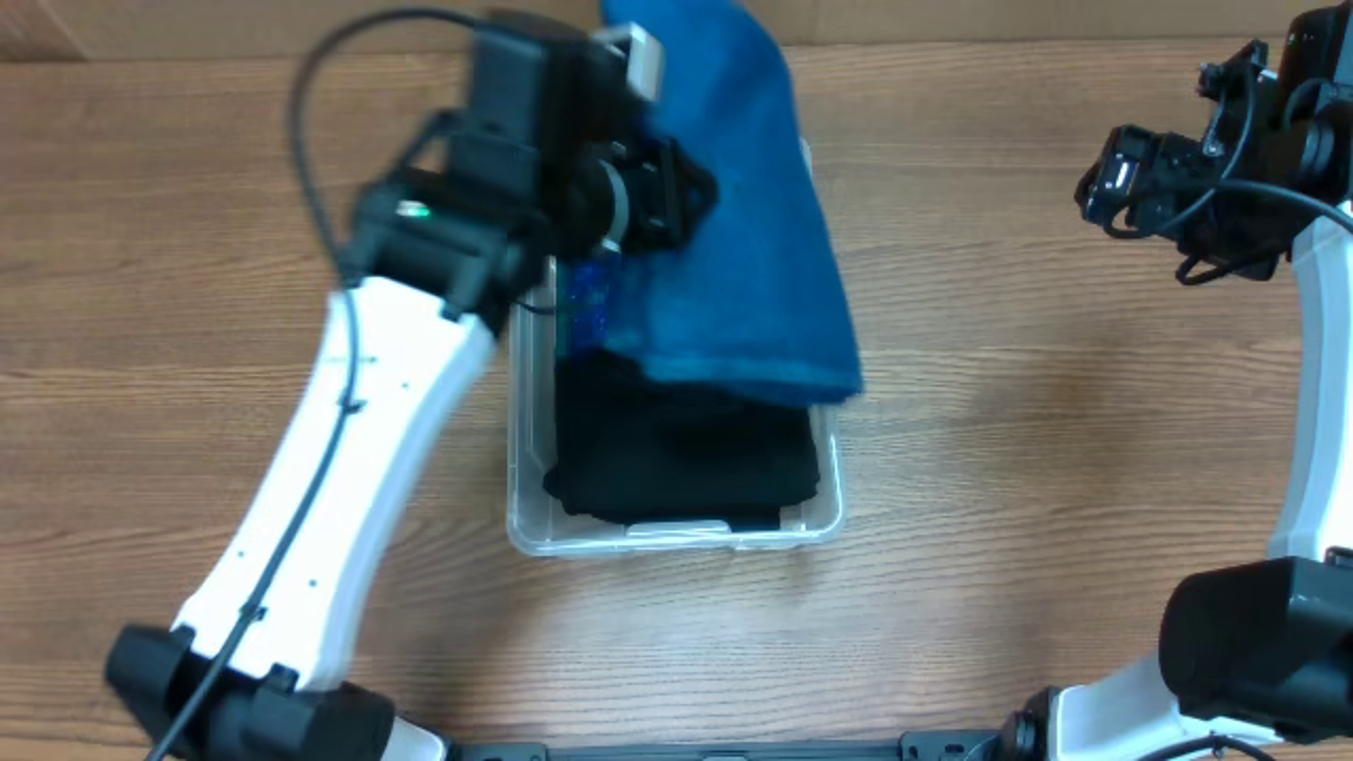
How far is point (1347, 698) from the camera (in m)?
0.450
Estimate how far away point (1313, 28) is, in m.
0.546
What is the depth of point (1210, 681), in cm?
45.4
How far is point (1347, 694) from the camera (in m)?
0.449
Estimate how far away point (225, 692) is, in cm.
44.5
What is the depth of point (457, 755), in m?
0.715
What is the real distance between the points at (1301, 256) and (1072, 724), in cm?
34.0
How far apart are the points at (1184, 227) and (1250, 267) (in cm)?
5.8
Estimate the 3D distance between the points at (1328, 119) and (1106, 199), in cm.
17.8
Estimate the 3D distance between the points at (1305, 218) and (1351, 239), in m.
0.037
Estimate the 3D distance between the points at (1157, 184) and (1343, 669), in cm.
32.3
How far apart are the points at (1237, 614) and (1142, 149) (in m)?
0.344
